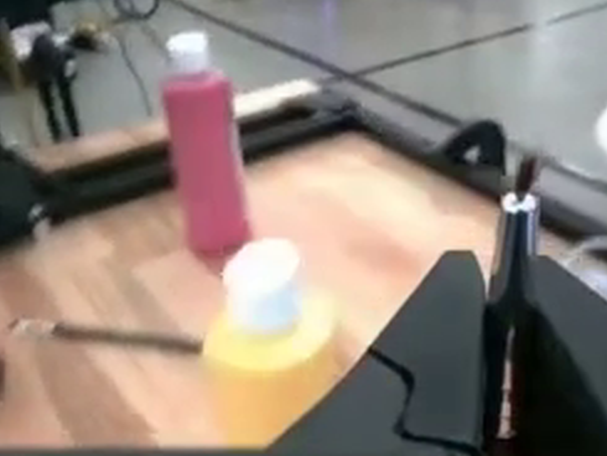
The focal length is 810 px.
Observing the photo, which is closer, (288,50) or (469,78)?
(469,78)

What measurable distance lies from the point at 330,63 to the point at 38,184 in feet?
9.921

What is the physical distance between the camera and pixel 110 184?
732 mm

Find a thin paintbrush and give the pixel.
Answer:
(514, 231)

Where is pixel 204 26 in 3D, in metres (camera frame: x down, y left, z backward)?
(-1.077, 0.517, -4.324)

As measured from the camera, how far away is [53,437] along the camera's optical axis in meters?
0.482

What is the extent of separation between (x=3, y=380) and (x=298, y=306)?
0.948 feet

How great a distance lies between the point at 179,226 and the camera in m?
0.683

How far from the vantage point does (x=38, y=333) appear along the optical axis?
1.882 ft

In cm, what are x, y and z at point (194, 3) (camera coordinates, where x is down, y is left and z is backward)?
(-132.6, 63.2, -478.8)

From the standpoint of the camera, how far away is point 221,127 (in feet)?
1.946

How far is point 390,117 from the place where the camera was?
0.796m

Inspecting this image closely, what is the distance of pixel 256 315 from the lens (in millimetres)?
299

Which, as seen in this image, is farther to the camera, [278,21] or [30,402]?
[278,21]

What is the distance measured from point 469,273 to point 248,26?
14.175 ft

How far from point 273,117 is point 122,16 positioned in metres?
3.796

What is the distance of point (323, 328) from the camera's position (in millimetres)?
308

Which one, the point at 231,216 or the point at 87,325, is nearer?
the point at 87,325
